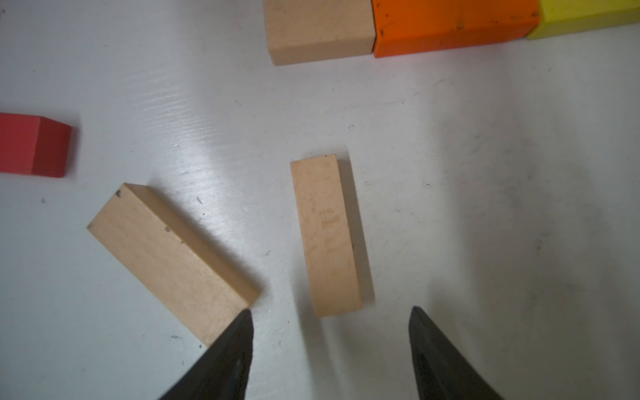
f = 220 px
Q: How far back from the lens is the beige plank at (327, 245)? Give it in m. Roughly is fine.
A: 0.11 meters.
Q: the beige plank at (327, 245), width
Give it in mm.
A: 24 millimeters.
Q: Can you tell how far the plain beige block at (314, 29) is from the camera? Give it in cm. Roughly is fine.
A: 12 centimeters.
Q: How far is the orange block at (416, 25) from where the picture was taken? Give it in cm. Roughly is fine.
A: 12 centimeters.
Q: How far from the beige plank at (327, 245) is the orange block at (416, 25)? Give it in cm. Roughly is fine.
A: 12 centimeters.
